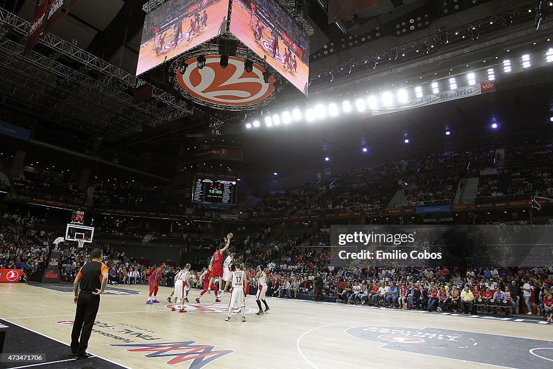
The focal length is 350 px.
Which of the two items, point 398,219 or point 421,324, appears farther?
point 398,219

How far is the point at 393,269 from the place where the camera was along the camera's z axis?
19062 mm

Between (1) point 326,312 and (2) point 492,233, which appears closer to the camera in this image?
(1) point 326,312

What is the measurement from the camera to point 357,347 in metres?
6.25

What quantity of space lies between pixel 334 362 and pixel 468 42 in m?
12.4

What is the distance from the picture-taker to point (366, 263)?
67.2 ft

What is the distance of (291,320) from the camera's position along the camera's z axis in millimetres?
9500

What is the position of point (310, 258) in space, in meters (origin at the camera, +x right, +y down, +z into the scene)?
(2.40, 5.26, 24.59)

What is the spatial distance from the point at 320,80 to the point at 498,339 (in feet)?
37.3

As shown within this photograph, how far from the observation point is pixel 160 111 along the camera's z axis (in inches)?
832

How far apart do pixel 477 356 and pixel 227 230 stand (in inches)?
1274

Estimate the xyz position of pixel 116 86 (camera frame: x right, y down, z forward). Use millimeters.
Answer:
(-8800, -5390, 19062)

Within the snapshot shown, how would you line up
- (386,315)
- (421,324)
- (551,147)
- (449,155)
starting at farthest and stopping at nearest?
(449,155)
(551,147)
(386,315)
(421,324)

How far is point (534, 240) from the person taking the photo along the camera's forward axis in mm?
16562

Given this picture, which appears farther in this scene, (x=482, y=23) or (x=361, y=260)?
(x=361, y=260)

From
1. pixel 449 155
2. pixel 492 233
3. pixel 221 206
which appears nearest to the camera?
pixel 492 233

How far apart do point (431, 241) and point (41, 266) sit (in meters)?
22.0

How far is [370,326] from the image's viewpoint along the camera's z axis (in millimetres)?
9023

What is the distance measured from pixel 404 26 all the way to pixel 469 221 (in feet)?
48.5

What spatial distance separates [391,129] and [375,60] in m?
13.1

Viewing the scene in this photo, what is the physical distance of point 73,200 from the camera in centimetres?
3083

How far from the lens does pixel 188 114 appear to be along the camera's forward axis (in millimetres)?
20531

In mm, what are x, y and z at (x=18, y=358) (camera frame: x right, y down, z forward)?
(-3182, 2146, 4266)
